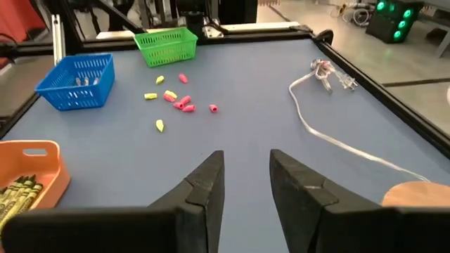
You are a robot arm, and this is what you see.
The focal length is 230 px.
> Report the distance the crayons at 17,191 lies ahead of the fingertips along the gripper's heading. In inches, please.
about 6.0 inches
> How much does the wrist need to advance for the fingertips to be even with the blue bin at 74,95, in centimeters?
about 32.7 centimeters
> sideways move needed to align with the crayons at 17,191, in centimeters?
left 28.1 centimeters
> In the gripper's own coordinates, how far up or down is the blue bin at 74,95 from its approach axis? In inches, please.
down 1.6 inches
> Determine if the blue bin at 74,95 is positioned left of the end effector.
yep
